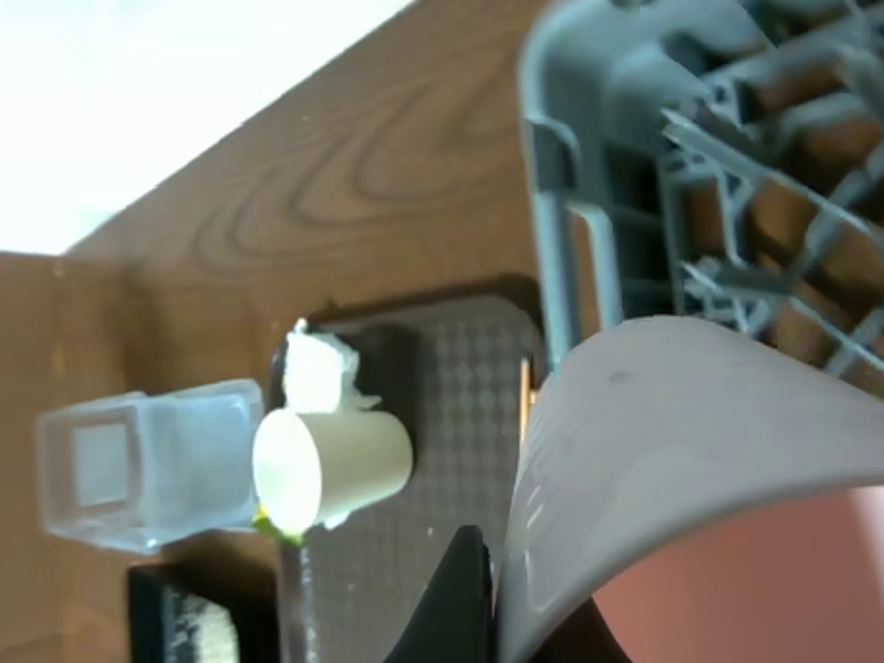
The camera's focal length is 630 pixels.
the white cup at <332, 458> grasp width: 0.071 meters
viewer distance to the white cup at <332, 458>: 0.374 meters
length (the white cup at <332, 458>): 0.101 meters
